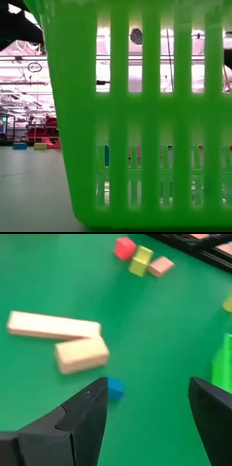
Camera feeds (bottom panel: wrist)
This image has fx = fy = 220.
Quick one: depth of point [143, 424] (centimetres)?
26.9 cm
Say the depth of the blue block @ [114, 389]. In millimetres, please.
260 mm
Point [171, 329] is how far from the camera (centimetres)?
37.7 cm
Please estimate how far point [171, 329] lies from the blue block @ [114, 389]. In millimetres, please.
174 mm
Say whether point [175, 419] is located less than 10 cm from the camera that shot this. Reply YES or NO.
NO
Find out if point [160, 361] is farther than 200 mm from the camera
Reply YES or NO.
YES
